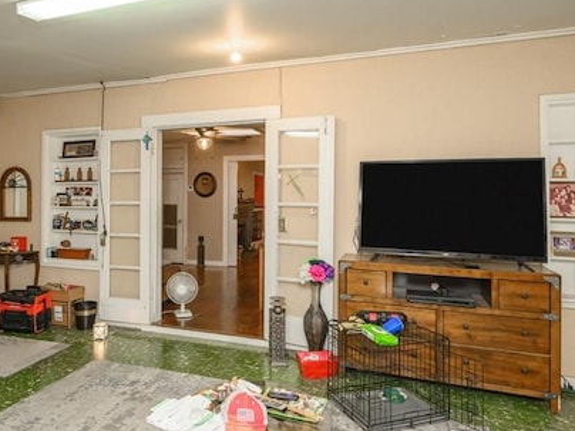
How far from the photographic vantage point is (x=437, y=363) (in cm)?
349

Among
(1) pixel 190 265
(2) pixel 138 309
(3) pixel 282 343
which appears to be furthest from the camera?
(1) pixel 190 265

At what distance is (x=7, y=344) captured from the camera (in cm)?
407

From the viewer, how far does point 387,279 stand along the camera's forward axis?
362 cm

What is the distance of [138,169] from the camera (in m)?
4.80

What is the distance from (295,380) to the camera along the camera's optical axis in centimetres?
363

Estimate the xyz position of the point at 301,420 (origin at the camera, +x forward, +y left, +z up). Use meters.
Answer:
(2.17, -0.05, -0.95)

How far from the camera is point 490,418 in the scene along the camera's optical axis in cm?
317

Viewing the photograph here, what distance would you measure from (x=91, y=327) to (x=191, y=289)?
114 centimetres

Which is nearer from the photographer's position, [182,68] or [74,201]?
[182,68]

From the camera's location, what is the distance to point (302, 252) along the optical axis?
4370 mm

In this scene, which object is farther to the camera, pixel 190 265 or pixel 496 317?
pixel 190 265

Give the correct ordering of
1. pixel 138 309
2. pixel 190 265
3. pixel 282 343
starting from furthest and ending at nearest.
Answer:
pixel 190 265 → pixel 138 309 → pixel 282 343

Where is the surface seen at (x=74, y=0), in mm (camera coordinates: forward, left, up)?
(2621, 1277, 1290)

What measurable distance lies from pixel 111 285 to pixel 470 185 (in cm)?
368

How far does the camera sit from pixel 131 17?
302 cm

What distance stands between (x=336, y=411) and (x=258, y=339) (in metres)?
1.50

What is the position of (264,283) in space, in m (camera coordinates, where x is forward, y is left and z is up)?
(4.54, 0.25, -0.67)

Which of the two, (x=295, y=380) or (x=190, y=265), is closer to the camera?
(x=295, y=380)

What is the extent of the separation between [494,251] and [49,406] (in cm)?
332

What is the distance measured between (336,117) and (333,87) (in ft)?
0.90

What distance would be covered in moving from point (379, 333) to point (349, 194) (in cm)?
151

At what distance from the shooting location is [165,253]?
9.24m
